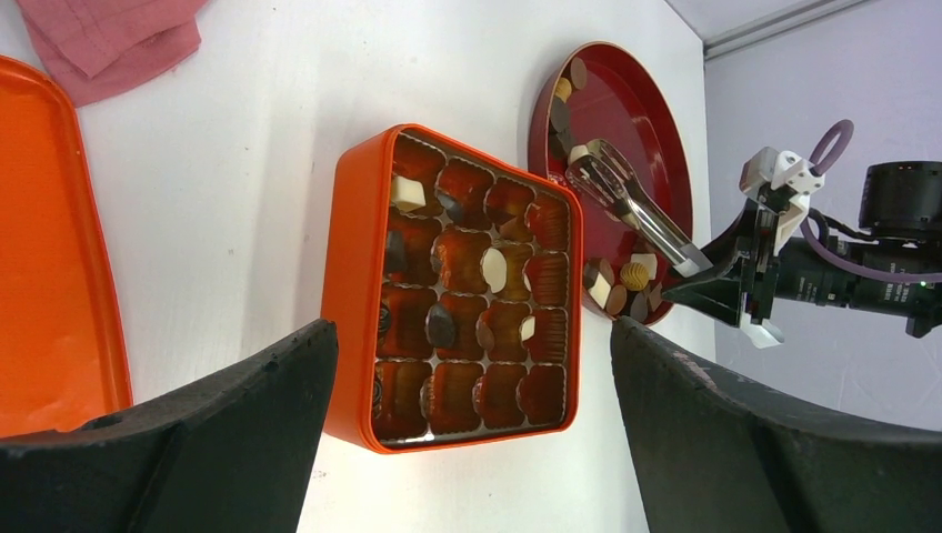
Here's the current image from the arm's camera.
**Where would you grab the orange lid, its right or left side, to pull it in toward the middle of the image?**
right

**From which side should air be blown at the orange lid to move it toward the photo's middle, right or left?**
left

